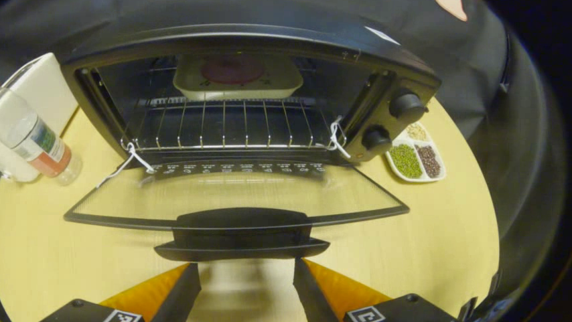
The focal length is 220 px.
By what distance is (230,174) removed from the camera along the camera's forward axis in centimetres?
27.0

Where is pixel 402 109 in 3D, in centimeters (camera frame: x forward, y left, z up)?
(18.6, -11.9, 5.8)

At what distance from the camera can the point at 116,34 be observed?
9.6 cm

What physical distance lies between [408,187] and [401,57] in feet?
0.820

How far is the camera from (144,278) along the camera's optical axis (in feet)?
0.554

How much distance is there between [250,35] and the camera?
117 millimetres

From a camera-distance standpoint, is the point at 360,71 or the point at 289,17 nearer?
the point at 289,17

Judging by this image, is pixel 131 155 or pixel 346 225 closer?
pixel 131 155

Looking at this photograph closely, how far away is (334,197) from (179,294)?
0.232m

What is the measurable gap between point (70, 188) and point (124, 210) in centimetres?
12.1

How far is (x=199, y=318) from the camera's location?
0.160 meters

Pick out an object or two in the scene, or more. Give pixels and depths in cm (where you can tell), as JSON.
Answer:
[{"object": "white appliance", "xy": [3, 156]}, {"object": "wire rack", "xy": [224, 123]}, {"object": "door handle", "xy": [241, 240], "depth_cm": 11.8}, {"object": "electric oven", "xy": [248, 46], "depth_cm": 12.5}]

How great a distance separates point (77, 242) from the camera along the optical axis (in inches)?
6.30

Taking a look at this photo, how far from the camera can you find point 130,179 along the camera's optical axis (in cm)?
23.3

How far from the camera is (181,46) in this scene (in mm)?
112

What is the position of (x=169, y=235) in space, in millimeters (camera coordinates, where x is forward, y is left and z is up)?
(207, 131, -100)

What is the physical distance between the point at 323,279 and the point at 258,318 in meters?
0.138

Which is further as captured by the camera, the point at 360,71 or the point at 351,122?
the point at 351,122
